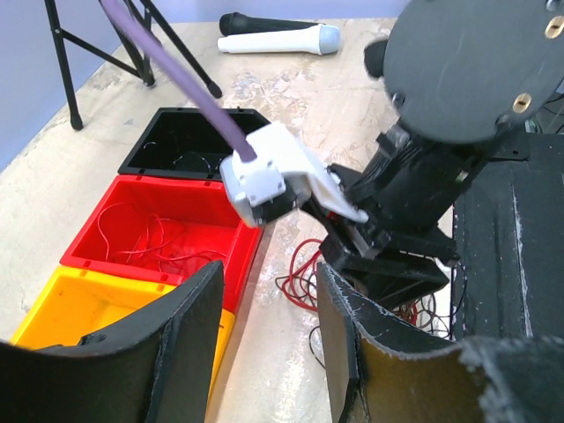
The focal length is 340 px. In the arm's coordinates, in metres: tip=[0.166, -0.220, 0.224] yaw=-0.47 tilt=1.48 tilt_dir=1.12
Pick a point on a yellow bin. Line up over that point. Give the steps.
Yellow bin: pixel (79, 301)
Going straight down, the gripper lands at: (319, 375)
Error right in the picture: about -0.242 m
Error up in the picture: about 0.072 m
Picture right, in the arm's axes = (cos(yaw), sin(yaw)) = (cos(-0.47), sin(-0.47)) = (0.892, -0.453)
Picture up, in the arm's axes = (-sin(yaw), cos(yaw)) = (0.453, 0.892)
Move = error right * picture right + error up * picture up = -0.242 * (0.892, -0.453) + 0.072 * (0.453, 0.892) = (-0.183, 0.174) m
Target = tip + move = (0.166, -0.220) + (-0.183, 0.174) = (-0.017, -0.046) m
Length of the move = sqrt((-0.183)^2 + 0.174^2) = 0.253 m
Already lined up (within 0.02 m)? 0.253 >= 0.02, so no
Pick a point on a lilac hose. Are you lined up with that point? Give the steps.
Lilac hose: pixel (238, 145)
Going straight down, the gripper lands at: (319, 375)
Error right in the picture: about -0.013 m
Error up in the picture: about 0.062 m
Picture right, in the arm's axes = (cos(yaw), sin(yaw)) = (cos(-0.47), sin(-0.47)) = (0.892, -0.453)
Picture up, in the arm's axes = (-sin(yaw), cos(yaw)) = (0.453, 0.892)
Move = error right * picture right + error up * picture up = -0.013 * (0.892, -0.453) + 0.062 * (0.453, 0.892) = (0.016, 0.061) m
Target = tip + move = (0.166, -0.220) + (0.016, 0.061) = (0.182, -0.159) m
Length of the move = sqrt(0.016^2 + 0.061^2) = 0.063 m
Lined up (within 0.02 m)? 0.063 >= 0.02, so no
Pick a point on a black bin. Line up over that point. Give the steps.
Black bin: pixel (179, 145)
Going straight down, the gripper lands at: (319, 375)
Error right in the picture: about -0.182 m
Error up in the picture: about 0.310 m
Picture right, in the arm's axes = (cos(yaw), sin(yaw)) = (cos(-0.47), sin(-0.47)) = (0.892, -0.453)
Picture up, in the arm's axes = (-sin(yaw), cos(yaw)) = (0.453, 0.892)
Move = error right * picture right + error up * picture up = -0.182 * (0.892, -0.453) + 0.310 * (0.453, 0.892) = (-0.022, 0.359) m
Target = tip + move = (0.166, -0.220) + (-0.022, 0.359) = (0.144, 0.139) m
Length of the move = sqrt((-0.022)^2 + 0.359^2) = 0.360 m
Already lined up (within 0.02 m)? 0.360 >= 0.02, so no
